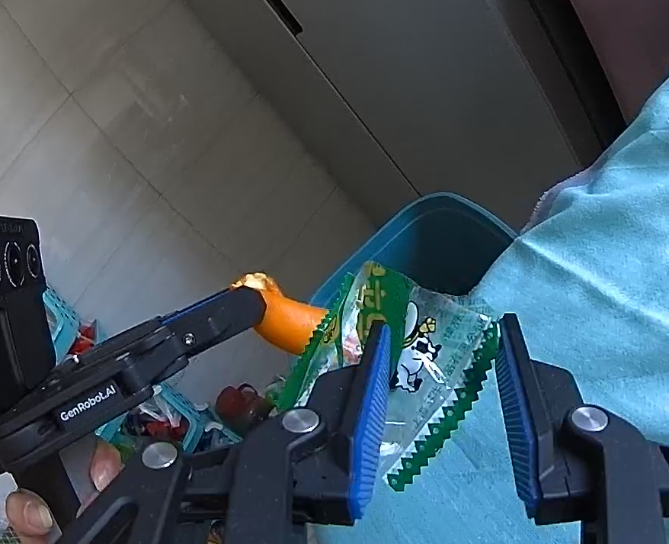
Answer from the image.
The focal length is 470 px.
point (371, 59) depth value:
0.798 m.
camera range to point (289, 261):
1.520 m.
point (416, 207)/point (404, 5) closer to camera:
Point (416, 207).
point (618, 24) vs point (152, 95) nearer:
Point (618, 24).
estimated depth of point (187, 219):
1.345 m.
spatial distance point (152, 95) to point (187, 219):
0.373 m.
